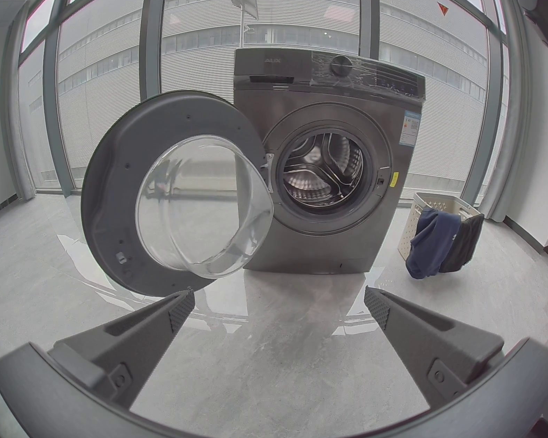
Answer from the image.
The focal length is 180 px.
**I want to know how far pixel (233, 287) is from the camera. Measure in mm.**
741 mm

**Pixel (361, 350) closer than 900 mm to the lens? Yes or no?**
yes

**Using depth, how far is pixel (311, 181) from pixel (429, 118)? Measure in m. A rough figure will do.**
1.26 m

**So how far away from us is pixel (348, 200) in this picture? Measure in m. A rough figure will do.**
0.64 m

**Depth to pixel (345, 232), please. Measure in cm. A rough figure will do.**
66 cm

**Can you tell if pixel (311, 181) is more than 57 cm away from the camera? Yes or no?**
yes

